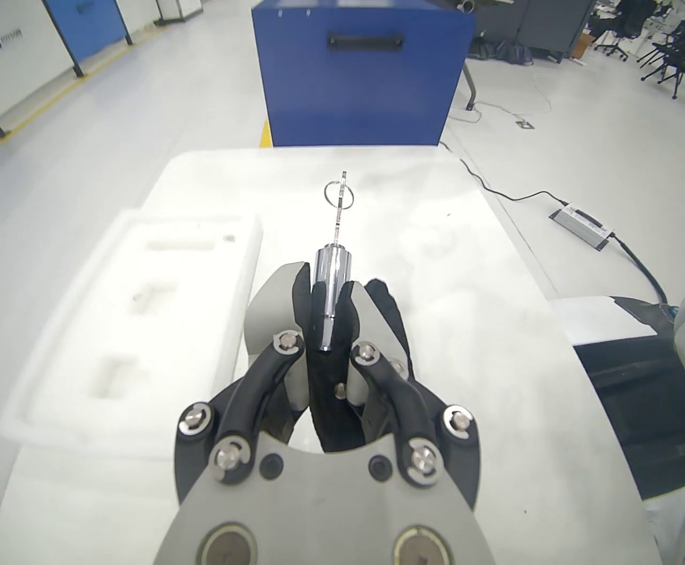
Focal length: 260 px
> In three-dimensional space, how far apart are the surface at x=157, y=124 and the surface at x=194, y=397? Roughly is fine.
2.5 m.
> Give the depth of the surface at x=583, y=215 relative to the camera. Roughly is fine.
1.2 m.
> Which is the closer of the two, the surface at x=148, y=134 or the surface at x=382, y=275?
The surface at x=382, y=275.
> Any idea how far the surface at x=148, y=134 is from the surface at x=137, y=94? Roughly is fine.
0.9 m.
